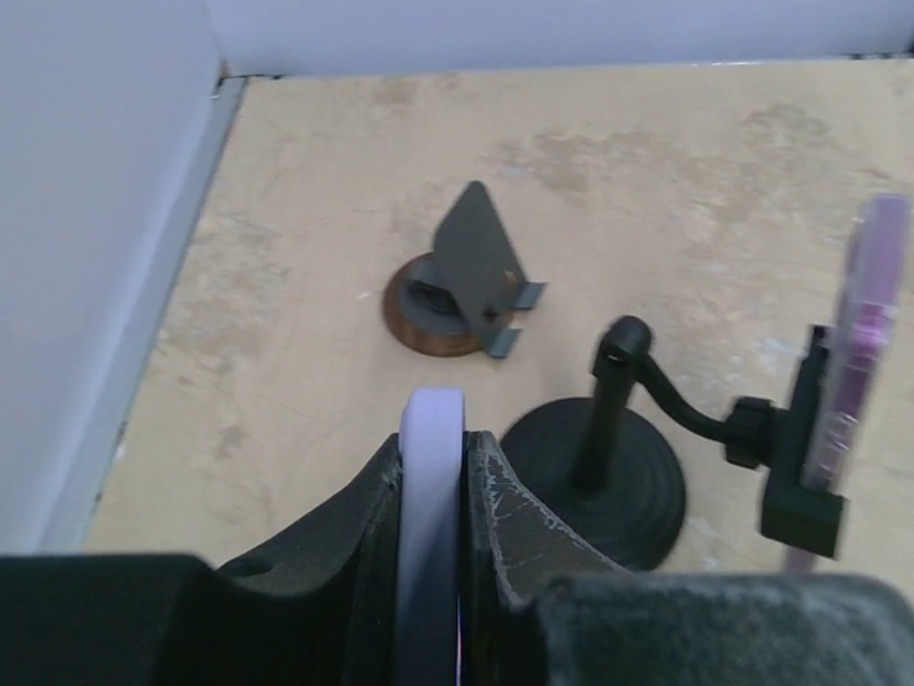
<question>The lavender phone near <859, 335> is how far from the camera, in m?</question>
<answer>Close to 0.158 m.</answer>
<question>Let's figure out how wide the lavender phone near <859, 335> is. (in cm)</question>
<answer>Best guess: 1.5 cm.</answer>
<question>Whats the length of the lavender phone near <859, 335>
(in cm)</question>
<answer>That's around 9.0 cm.</answer>
